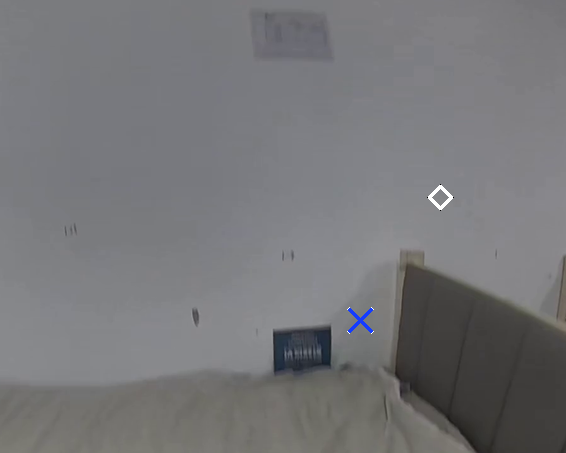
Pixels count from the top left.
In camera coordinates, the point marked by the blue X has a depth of 105.2 centimetres.
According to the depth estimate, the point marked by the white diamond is 108.0 centimetres from the camera.
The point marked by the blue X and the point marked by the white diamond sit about 45.8 centimetres from each other.
